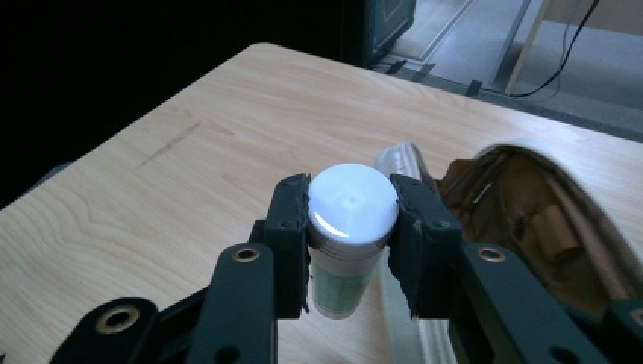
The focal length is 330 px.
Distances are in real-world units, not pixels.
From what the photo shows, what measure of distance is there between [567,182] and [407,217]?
139 millimetres

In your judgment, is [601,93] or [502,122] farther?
[601,93]

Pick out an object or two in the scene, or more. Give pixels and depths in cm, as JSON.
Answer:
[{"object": "open white pouch", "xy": [531, 219], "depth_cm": 19.4}, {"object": "small bottle", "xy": [345, 284], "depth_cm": 10.8}]

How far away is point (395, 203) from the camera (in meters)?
0.092

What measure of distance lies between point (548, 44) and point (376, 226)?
2.018m

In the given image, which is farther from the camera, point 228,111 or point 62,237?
point 228,111

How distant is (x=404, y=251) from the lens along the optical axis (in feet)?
0.277

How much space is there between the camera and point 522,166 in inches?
8.22

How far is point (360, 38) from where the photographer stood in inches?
53.18

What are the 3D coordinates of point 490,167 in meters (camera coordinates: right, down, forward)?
(0.122, -0.010, 0.235)

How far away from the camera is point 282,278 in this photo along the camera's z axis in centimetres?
7.7

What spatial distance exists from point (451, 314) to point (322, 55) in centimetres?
142.8

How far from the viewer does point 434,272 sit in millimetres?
75

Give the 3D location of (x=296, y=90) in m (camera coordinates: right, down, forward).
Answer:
(-0.031, -0.119, 0.428)

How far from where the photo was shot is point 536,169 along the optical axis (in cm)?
19.7

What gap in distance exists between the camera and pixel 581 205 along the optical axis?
0.163 m

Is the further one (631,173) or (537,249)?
(631,173)

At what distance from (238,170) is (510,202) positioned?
0.796ft
